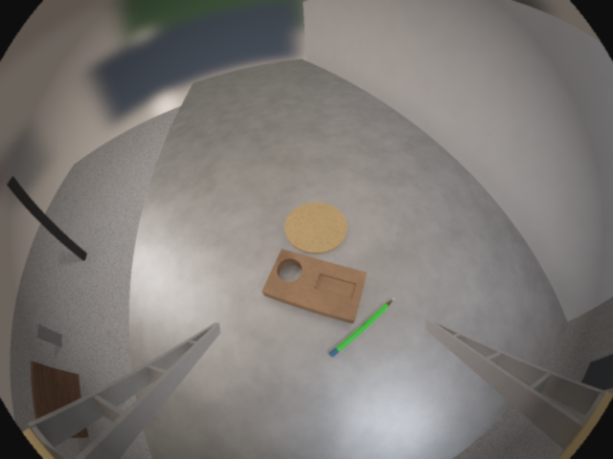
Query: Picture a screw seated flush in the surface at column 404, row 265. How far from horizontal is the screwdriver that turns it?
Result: 90 degrees
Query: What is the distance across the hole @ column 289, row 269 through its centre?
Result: 0.035 m
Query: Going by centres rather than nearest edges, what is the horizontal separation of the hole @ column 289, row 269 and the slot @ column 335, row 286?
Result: 0.067 m
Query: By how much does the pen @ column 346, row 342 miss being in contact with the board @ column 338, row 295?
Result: 0.010 m
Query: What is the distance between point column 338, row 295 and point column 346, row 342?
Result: 0.064 m
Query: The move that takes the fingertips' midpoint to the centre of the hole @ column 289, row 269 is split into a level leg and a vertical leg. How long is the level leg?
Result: 0.118 m
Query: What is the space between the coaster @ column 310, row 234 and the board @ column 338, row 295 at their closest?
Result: 0.015 m
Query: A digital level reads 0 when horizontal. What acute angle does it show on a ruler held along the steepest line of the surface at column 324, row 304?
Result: 0 degrees
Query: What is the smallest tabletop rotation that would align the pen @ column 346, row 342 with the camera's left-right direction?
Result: 38 degrees
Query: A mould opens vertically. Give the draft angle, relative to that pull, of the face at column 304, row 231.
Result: 90 degrees
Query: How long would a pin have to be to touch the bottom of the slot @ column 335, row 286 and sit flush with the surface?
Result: 0.004 m
